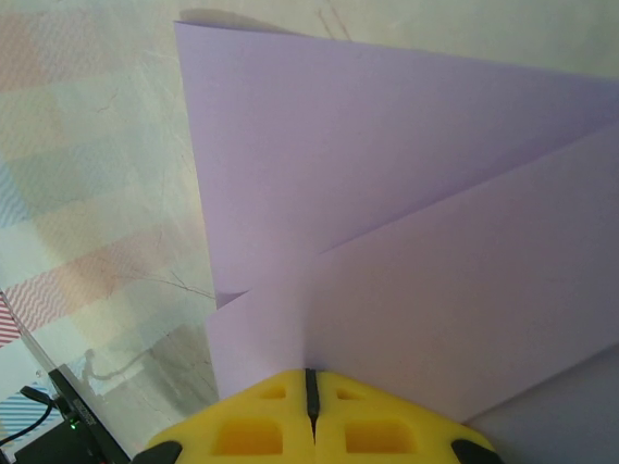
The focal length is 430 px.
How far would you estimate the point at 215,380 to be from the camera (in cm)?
13.6

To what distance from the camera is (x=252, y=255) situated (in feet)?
0.30

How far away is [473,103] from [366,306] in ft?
0.12

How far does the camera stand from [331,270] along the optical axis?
0.242 feet

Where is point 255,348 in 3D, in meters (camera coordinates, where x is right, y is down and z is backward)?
(-0.013, 0.029, -0.106)

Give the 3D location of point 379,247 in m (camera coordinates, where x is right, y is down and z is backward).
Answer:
(0.010, 0.002, -0.064)

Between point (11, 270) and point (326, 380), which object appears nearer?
point (326, 380)

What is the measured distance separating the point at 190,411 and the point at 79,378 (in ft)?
0.86

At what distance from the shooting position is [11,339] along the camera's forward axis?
64.6 centimetres

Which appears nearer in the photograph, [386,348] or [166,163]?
[386,348]

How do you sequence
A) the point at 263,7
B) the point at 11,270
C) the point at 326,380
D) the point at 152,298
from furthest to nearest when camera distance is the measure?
the point at 11,270, the point at 152,298, the point at 326,380, the point at 263,7

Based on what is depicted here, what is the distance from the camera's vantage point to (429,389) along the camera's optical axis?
6.9cm

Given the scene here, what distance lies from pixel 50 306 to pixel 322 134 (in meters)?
0.34

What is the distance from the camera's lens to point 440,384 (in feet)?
0.22

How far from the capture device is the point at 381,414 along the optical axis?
2.79 inches

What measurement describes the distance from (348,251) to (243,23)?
0.04 metres

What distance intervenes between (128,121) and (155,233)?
0.108 feet

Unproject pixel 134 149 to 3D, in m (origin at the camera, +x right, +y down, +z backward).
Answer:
(-0.045, -0.021, -0.110)

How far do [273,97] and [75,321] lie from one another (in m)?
0.27

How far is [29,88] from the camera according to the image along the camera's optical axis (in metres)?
0.15

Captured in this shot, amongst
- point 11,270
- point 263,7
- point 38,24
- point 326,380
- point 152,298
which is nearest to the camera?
point 263,7

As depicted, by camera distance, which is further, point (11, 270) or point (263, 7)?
point (11, 270)

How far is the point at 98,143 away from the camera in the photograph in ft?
0.41
